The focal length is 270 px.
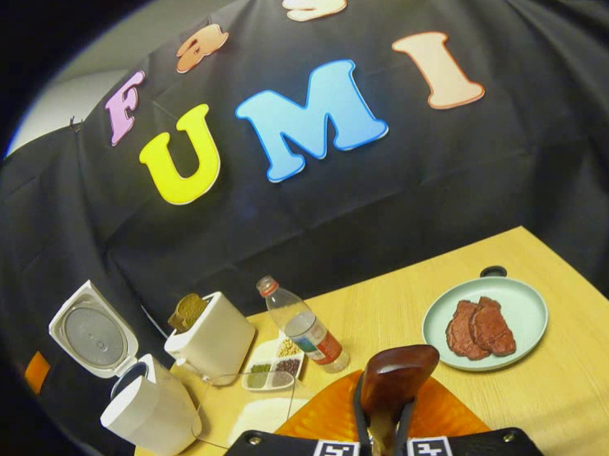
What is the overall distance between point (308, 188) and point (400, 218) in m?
0.259

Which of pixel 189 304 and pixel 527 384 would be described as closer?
pixel 527 384

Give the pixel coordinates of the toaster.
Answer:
(213, 338)

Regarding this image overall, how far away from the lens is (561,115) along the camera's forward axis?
39.8cm

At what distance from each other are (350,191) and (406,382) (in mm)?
622

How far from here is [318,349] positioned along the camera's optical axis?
1.275ft

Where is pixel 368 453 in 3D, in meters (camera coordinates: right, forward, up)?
(0.013, 0.055, -0.083)

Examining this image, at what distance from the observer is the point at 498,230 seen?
1.856 ft

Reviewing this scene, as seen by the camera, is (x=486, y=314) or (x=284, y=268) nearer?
(x=486, y=314)

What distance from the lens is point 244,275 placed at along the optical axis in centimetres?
84.4

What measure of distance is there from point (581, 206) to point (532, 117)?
0.328 metres

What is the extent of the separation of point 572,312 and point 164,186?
1.116 metres

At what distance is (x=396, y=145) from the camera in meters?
0.601

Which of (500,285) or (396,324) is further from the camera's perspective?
(396,324)

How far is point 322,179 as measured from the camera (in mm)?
684

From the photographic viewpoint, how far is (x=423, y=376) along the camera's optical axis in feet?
0.252

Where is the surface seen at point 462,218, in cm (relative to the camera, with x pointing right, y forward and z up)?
(40.0, 59.3, 3.8)

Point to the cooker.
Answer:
(151, 416)

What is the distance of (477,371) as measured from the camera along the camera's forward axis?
0.821 feet

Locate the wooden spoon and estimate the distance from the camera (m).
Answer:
(396, 377), 0.077 m

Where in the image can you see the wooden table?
(592, 384)
